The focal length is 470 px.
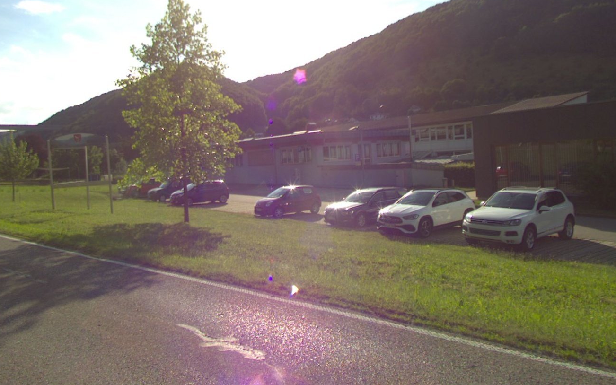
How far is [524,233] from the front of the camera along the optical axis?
14339 mm

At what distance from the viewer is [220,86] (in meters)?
15.9

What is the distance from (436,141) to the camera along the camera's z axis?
2159 inches

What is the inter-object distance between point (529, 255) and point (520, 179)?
51.3 ft

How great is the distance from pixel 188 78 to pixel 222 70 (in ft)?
4.07

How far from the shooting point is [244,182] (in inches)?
2112

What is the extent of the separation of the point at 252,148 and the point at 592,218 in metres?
35.7

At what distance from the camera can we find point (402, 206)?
17641mm

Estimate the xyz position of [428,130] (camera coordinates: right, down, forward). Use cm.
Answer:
(1376, -697, 5533)

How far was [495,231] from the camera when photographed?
1473 centimetres

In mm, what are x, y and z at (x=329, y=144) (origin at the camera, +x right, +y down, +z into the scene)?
(1927, -4383, 44816)

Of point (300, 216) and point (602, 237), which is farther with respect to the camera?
point (300, 216)

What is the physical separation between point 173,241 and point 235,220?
9949 millimetres

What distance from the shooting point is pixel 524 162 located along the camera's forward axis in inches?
1091

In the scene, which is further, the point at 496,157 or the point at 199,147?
the point at 496,157

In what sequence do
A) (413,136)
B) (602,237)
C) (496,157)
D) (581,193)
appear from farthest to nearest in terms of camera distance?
(413,136) > (496,157) > (581,193) > (602,237)

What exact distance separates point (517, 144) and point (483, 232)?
49.6ft

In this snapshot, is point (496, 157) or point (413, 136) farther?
point (413, 136)

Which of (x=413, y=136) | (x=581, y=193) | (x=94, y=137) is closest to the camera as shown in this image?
(x=94, y=137)

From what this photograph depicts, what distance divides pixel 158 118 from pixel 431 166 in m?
27.3

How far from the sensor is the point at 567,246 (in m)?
15.6

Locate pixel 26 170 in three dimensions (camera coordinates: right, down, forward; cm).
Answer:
(-1817, -133, 2894)

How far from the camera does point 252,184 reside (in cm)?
5235
